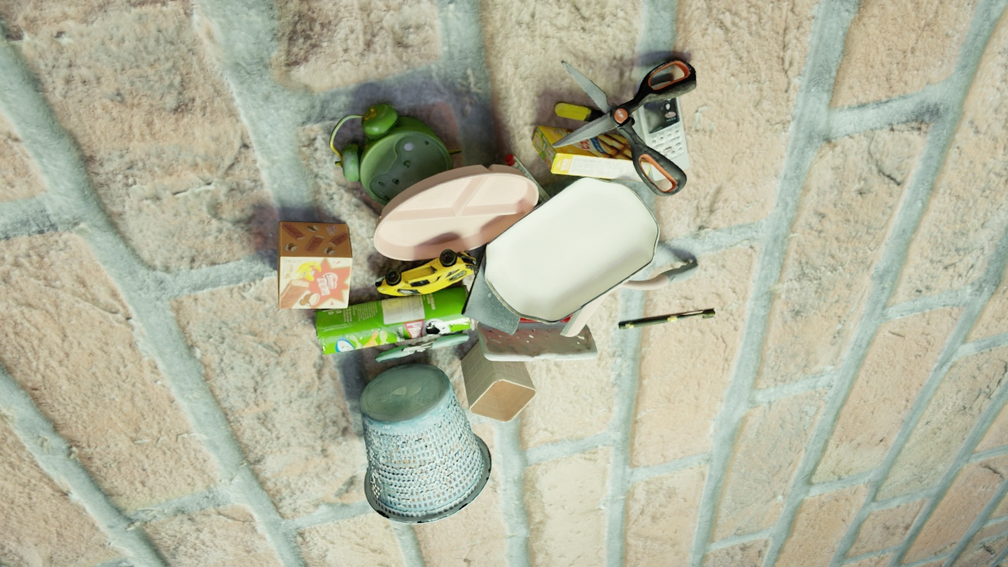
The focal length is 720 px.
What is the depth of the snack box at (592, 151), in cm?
96.8
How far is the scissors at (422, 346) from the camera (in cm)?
114.8
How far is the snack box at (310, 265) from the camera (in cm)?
99.4
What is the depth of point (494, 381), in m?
1.171
